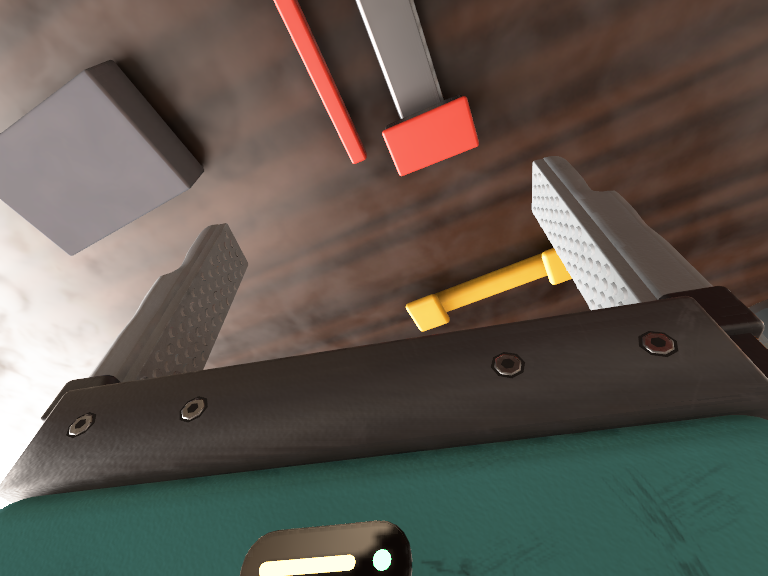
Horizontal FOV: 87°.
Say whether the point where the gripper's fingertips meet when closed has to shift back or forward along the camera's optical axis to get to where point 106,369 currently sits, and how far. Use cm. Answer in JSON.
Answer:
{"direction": "back", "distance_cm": 5.2}

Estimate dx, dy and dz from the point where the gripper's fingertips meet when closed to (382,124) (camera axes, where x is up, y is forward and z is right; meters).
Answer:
(0.083, 0.120, 0.001)

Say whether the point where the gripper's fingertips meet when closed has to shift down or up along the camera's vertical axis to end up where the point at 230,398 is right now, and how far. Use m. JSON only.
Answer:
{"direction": "down", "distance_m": 0.045}

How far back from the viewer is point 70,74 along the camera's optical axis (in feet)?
0.822

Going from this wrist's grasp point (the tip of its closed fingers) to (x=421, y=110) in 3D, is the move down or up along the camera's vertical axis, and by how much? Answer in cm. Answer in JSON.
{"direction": "up", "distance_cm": 8.5}

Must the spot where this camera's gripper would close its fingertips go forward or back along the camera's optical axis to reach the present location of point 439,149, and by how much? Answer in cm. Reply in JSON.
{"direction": "forward", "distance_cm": 10.4}

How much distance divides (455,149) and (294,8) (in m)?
0.119

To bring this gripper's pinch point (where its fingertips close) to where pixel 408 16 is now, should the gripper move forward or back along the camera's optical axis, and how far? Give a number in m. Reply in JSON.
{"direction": "forward", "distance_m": 0.075}

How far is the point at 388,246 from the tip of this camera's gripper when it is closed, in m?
0.183

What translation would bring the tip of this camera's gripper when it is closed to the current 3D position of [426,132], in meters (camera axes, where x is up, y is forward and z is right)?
(0.069, 0.097, 0.028)

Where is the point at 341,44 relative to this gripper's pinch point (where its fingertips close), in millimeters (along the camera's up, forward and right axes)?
(119, 91, -23)

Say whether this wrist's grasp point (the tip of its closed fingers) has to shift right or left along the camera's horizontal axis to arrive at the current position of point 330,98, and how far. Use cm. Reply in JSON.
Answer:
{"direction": "left", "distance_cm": 3.1}

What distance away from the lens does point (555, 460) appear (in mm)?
47

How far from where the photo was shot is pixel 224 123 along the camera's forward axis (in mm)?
270

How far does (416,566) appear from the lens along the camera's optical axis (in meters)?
0.042

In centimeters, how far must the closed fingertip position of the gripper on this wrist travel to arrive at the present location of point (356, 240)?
18.0

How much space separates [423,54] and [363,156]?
0.229 ft

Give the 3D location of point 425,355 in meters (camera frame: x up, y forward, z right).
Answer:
(-0.011, 0.064, 0.007)

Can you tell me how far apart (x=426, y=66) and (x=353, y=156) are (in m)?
0.070

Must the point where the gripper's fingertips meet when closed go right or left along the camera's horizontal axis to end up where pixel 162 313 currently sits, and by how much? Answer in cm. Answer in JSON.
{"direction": "left", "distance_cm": 6.0}
